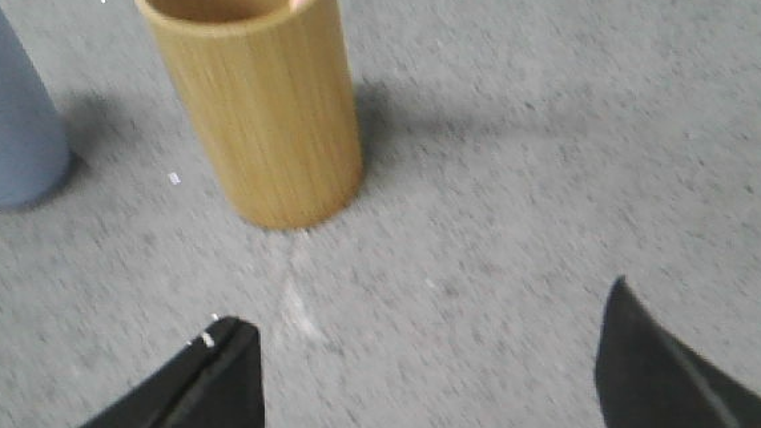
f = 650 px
Q: The gripper needs to line up with the cup @ (258, 68); what side-to-side move does that take? (Unit: cm) No need to be exact.
A: The horizontal offset in the image from the tool tip to the cup @ (258, 68) is 7 cm left.
Q: How far ahead of your fingertips is the cup @ (258, 68), counting only the way the gripper faces? (Unit: cm) No need to be exact.
A: In the pointing direction, the distance still to close between the jaws and the cup @ (258, 68) is 16 cm.
